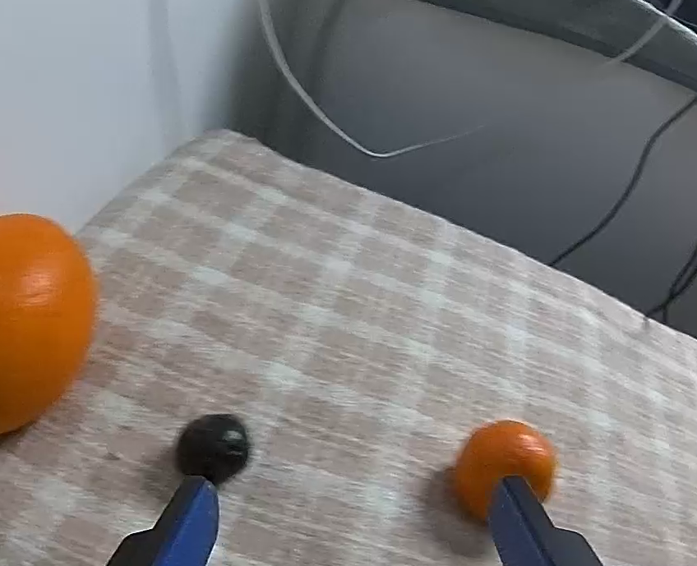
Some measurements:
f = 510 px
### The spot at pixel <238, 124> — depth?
It's 38.6cm away.

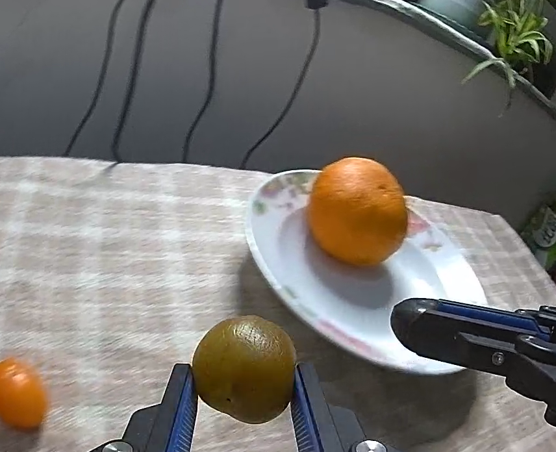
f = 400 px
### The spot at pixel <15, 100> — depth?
It's 33.6cm away.

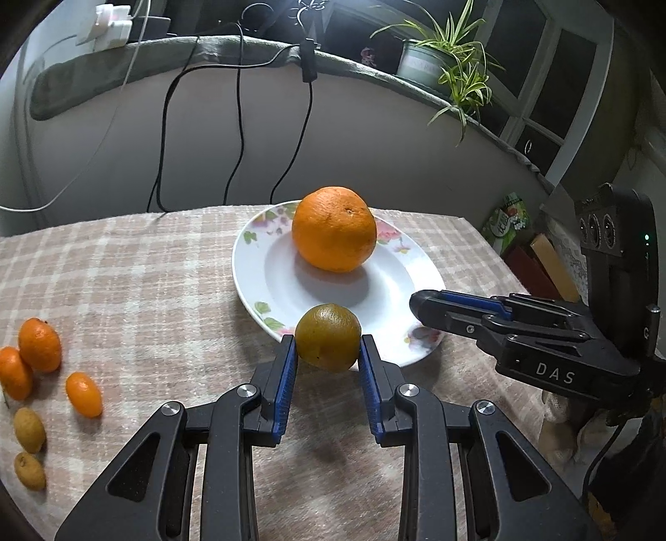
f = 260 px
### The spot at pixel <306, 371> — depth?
It's 15.9cm away.

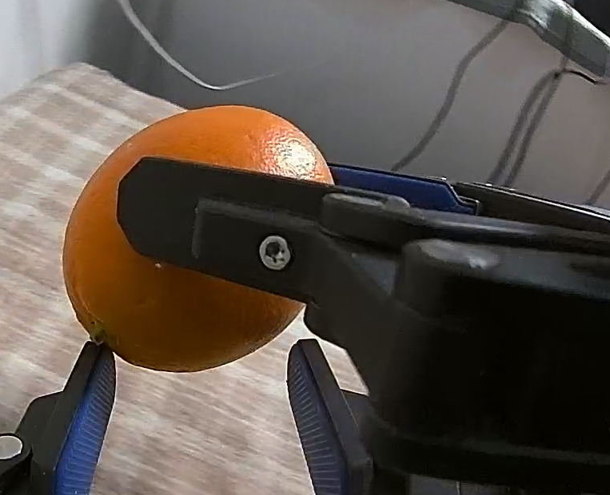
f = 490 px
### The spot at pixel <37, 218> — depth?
It's 20.7cm away.

